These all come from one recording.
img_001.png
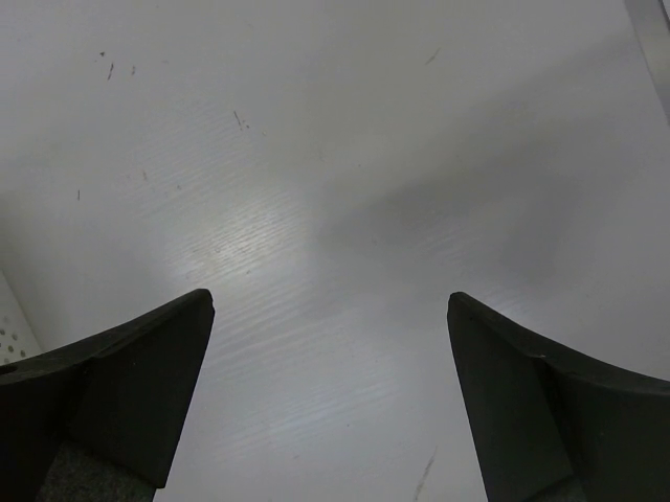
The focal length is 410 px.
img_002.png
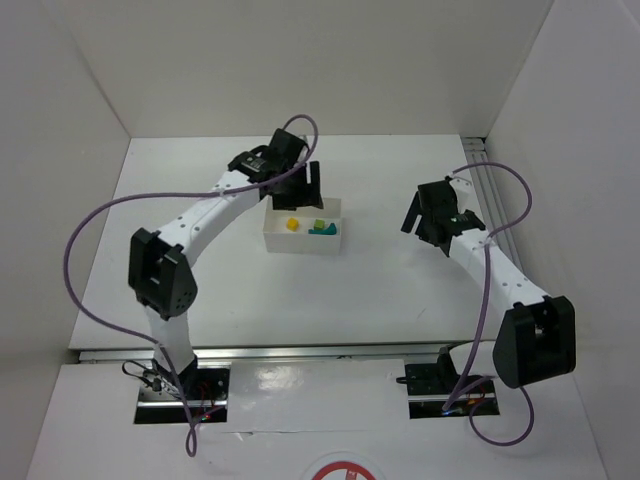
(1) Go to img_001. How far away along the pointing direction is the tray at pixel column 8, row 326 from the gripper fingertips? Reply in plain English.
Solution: 52 millimetres.
